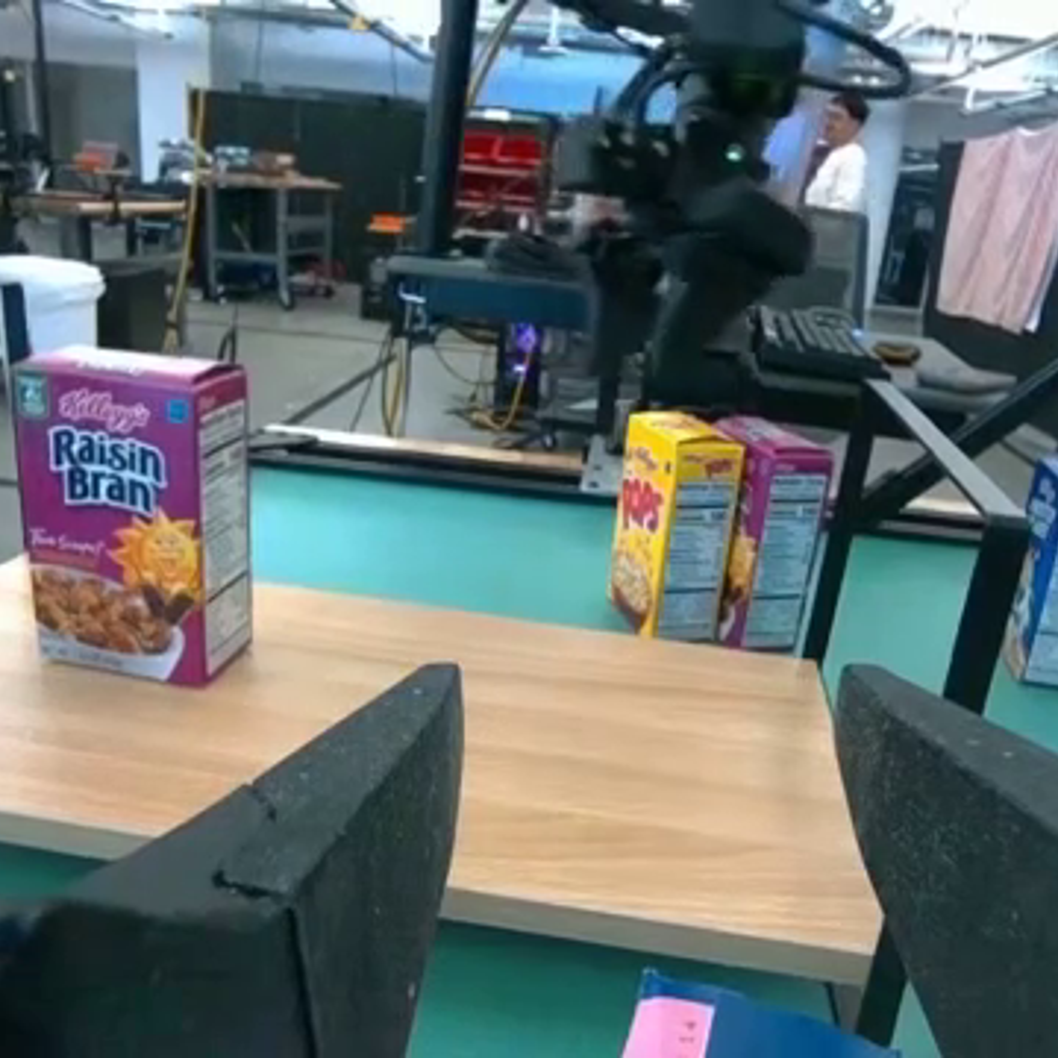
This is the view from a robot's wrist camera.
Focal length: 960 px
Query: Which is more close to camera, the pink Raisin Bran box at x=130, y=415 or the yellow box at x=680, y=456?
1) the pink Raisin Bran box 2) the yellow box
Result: 1
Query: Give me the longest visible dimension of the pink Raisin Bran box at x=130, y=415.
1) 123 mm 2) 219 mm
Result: 1
